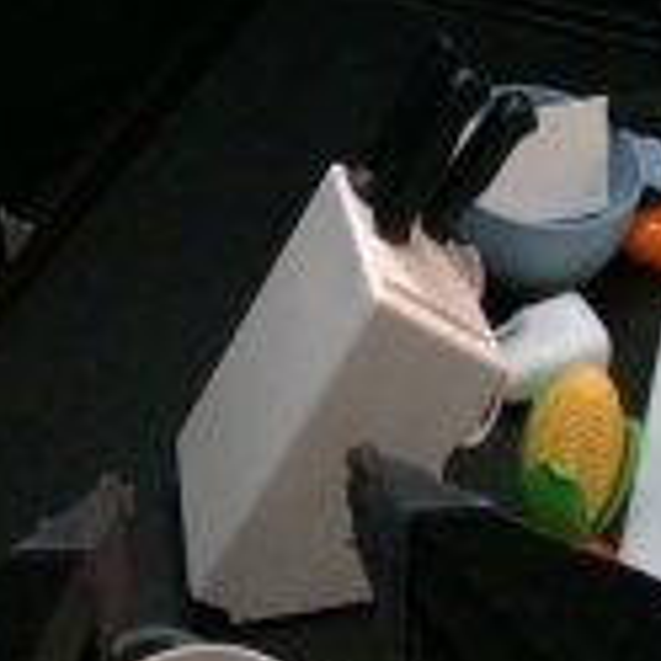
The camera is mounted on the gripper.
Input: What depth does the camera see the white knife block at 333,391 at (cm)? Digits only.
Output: 31.5
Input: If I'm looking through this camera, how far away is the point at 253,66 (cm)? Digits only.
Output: 67.8
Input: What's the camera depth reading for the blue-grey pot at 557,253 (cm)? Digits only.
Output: 48.8
